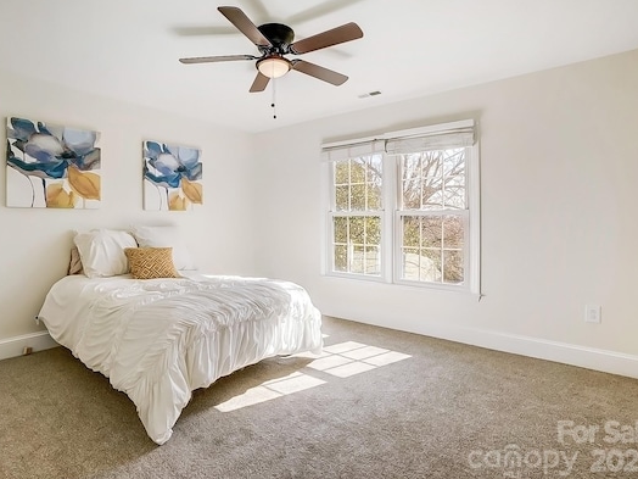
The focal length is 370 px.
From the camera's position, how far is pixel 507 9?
227 centimetres

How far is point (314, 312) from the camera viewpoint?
10.2 ft

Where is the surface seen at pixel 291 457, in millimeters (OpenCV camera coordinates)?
(-139, 1068, 1836)

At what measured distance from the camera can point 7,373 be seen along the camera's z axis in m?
2.71

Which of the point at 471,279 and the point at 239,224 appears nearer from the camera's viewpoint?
the point at 471,279

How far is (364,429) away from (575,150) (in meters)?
2.67

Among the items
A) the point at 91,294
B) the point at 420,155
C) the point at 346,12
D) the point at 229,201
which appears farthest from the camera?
the point at 229,201

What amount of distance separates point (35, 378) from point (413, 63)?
3.79 meters

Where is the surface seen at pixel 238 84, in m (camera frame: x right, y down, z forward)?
(-0.75, -1.43, 3.35)

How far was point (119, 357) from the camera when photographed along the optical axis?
2171 mm

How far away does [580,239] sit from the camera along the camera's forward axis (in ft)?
10.1

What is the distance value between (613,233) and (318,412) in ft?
8.39

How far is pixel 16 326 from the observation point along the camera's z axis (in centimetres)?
310

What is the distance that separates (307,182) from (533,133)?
95.8 inches

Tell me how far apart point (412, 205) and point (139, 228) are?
9.35 ft

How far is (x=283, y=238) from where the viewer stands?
4958mm

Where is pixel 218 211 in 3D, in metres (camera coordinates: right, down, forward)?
(-1.32, -0.37, 4.75)

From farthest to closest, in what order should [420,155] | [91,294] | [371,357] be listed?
1. [420,155]
2. [371,357]
3. [91,294]

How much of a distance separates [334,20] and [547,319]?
9.43ft

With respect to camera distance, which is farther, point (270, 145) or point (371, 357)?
point (270, 145)

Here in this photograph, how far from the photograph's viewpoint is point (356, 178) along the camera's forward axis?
4373 millimetres

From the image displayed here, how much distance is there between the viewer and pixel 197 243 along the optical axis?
4511mm

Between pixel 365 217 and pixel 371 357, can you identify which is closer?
pixel 371 357
